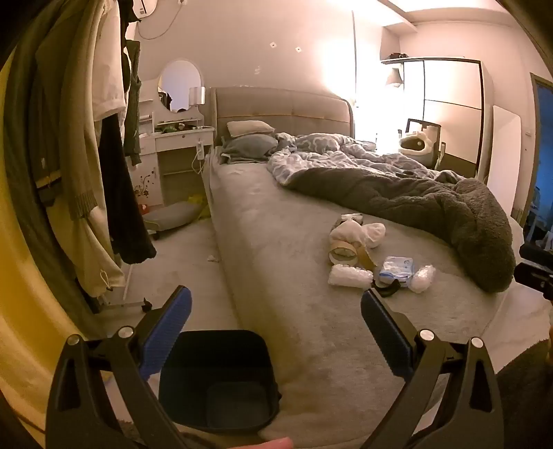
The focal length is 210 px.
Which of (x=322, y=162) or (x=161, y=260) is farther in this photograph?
(x=322, y=162)

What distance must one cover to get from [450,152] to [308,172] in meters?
2.00

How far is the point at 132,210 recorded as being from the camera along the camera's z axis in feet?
1.78

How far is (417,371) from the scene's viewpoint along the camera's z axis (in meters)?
0.04

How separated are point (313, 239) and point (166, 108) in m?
1.84

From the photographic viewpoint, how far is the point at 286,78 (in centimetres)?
177.2

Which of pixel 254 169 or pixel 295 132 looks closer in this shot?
pixel 254 169

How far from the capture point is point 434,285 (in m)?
0.30

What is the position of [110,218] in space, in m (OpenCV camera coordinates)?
(-0.496, -0.030, 0.500)

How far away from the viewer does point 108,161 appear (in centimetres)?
45.4

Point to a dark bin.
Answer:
[218,376]

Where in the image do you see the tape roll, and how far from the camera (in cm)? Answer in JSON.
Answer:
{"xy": [342, 254], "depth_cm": 35.2}

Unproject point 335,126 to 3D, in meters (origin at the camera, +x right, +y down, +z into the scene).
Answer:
(0.639, -1.081, 1.993)

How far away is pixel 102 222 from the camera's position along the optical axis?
44.4 cm

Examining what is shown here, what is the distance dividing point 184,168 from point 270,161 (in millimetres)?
995

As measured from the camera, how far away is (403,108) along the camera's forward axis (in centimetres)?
191.8

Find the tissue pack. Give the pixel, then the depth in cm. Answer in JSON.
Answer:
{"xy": [396, 271], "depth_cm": 31.8}

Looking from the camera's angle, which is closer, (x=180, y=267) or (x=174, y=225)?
(x=180, y=267)

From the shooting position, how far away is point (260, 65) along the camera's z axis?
163.1cm

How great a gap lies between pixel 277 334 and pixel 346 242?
0.675 feet

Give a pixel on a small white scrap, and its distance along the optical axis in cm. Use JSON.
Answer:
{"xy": [213, 257], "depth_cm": 110.7}
